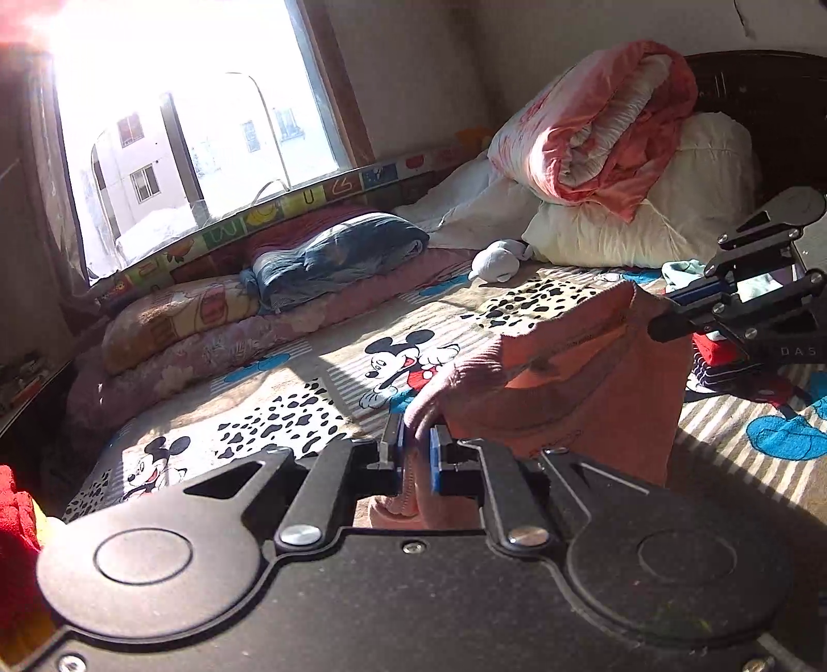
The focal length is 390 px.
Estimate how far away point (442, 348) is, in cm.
76.8
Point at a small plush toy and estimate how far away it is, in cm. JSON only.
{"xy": [498, 262], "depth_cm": 100.1}
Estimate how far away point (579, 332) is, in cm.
18.0
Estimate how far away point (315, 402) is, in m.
0.725
